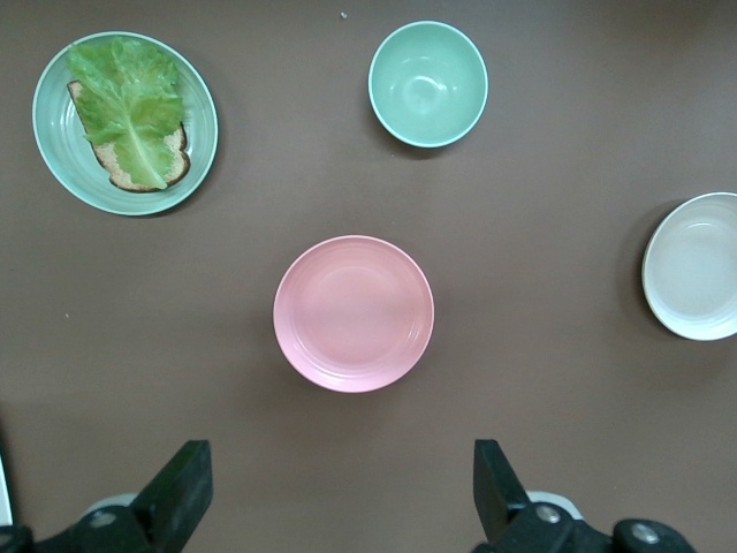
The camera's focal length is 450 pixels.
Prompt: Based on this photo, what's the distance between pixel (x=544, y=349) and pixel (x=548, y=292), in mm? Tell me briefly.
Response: Close to 79 millimeters.

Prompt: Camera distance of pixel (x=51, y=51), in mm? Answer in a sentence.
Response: I'd estimate 505 millimeters.

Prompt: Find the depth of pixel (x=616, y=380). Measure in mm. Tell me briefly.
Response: 619 millimeters, roughly.

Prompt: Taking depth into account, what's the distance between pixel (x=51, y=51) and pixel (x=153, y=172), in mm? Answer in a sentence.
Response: They're about 188 millimeters apart.

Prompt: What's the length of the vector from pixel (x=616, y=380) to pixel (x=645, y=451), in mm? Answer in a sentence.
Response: I'd say 120 millimeters.

